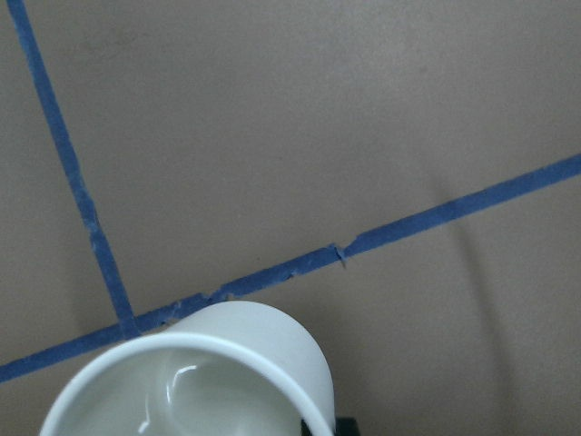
The estimated depth of the spot at (209, 107) from the camera is 23.2 cm.
The photo places the spot at (506, 238) at a depth of 21.3 cm.
In this image, the depth of the spot at (312, 70) is roughly 22.6 cm.
The estimated depth of the spot at (260, 87) from the camera is 22.9 cm.
In camera coordinates, the spot at (320, 39) has a depth of 22.5 cm.
The spot at (448, 230) appears at a camera distance of 21.6 cm.
